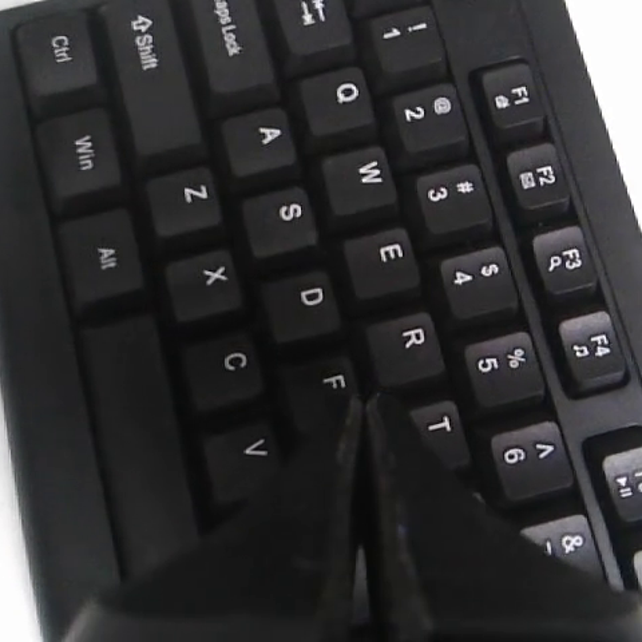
Determine the vertical component, in the gripper camera image, of the keyboard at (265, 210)'s offset from the gripper's pointing line. Measure in mm. Answer in JSON. Positive means up.
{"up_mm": 41}
What's the approach distance from the fingertips to the keyboard? Measure in mm. Answer in JSON.
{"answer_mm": 40}
If the gripper were to line up with the keyboard, would it shift left or right? Answer in JSON.
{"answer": "left"}
